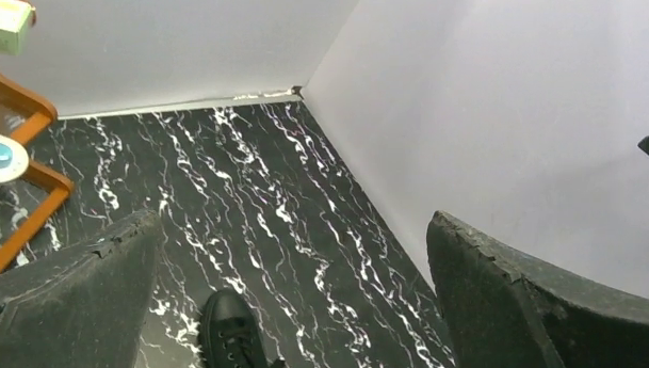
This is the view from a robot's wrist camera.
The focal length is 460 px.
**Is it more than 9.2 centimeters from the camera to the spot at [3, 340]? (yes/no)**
No.

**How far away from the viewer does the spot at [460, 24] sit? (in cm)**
85.8 centimeters, roughly.

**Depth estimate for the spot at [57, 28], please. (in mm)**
The spot at [57, 28] sits about 670 millimeters away.

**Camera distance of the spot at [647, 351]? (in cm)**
The depth is 5.8 centimeters.

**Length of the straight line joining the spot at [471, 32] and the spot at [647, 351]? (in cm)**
I'd say 87.3 centimeters.

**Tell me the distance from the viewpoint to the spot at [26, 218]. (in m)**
The depth is 0.647 meters.

